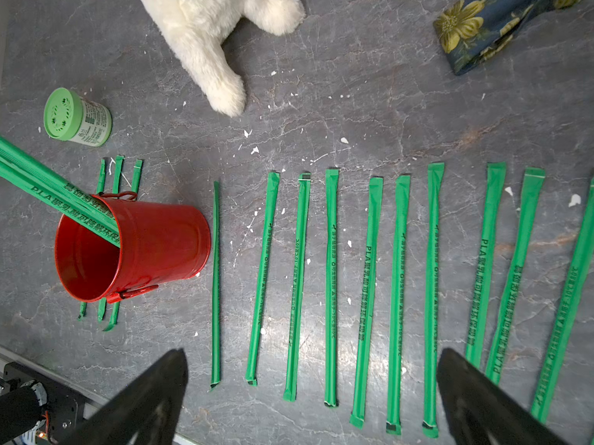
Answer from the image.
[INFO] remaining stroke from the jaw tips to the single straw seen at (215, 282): 19 centimeters.
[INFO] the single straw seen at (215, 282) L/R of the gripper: Left.
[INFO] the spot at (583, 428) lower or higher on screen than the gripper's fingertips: Lower.
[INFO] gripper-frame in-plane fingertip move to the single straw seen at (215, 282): 13 centimeters to the left, 13 centimeters down.
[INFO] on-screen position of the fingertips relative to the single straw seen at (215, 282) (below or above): Below.
